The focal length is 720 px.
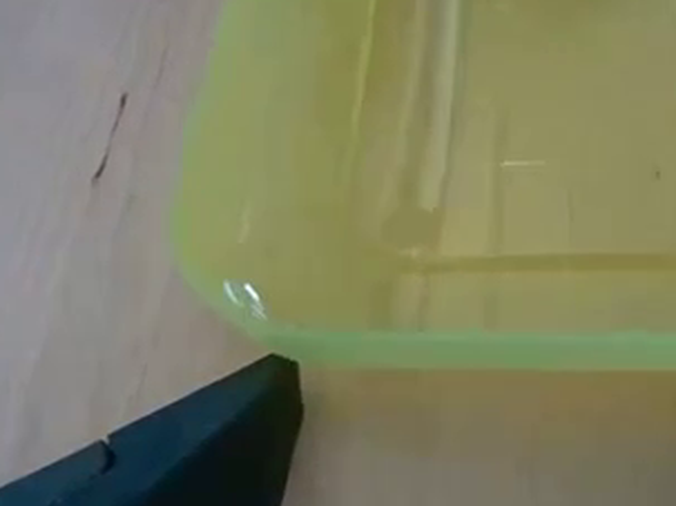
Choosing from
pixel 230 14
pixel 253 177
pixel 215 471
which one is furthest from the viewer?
pixel 230 14

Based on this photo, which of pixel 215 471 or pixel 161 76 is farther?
pixel 161 76

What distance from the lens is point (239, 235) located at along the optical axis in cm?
12.9

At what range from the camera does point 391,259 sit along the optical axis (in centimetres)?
12.3

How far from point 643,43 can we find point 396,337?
0.265 ft

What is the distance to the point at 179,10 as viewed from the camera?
16.0cm

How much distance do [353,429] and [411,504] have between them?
1.4 cm

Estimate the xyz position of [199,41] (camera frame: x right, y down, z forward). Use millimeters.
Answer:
(-28, -44, 154)

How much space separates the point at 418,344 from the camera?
0.367ft

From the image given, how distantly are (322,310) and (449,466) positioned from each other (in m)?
0.033

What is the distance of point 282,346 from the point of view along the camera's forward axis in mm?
114

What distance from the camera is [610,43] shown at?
5.54 inches

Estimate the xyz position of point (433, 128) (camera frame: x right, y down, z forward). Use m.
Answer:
(0.018, -0.024, 0.136)

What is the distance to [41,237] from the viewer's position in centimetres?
13.4

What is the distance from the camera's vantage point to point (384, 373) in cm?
11.2

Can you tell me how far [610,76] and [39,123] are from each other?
0.364 ft

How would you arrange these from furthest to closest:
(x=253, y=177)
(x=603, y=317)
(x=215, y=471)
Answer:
(x=253, y=177), (x=603, y=317), (x=215, y=471)

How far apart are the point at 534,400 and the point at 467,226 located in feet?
0.108

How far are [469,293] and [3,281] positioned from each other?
0.078 meters

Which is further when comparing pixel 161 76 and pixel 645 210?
pixel 161 76

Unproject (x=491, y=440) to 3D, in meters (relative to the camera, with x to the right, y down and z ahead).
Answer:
(0.023, 0.028, 0.105)

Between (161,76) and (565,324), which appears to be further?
(161,76)

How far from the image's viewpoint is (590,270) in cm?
11.6
